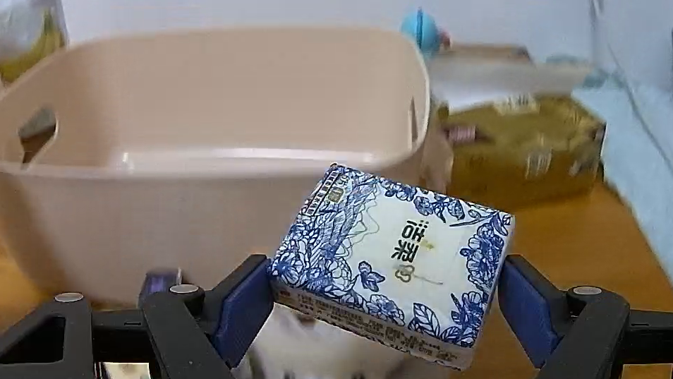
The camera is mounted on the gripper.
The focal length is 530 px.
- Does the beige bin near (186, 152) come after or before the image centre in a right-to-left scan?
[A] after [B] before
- [A] after
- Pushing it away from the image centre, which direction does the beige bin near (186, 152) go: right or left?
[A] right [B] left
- [B] left
